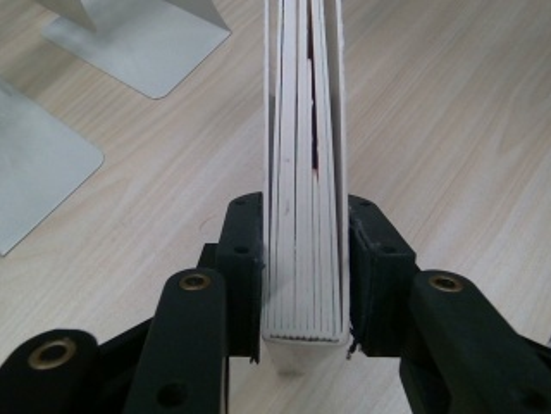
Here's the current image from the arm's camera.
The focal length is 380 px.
camera to point column 116, row 380 distance pls
Tell me briefly. I'd estimate 0.063m.
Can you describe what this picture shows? A black two-fingered gripper is holding a white book with thick pages upright above a light wood-grain surface, with grey metal plates off to the left.
Depth estimate for point column 340, row 318, please. Tell me briefly. Maybe 0.080m.
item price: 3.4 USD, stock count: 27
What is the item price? The item price is 3.4 USD.
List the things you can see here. Book, black gripper fingers, grey metal plates, wood-grain surface
the depth at the thick pages at pixel column 303, row 173? Answer in a sentence. The thick pages at pixel column 303, row 173 sit about 0.089m away.
